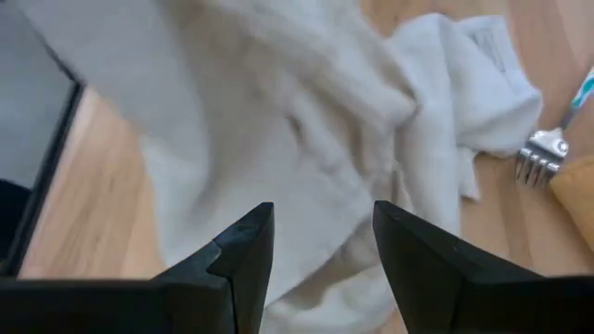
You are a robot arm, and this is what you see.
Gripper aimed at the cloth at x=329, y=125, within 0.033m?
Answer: Yes
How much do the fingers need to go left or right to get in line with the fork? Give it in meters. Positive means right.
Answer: +0.191
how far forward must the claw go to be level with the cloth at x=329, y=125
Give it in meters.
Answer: 0.082
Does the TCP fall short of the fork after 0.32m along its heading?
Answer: No
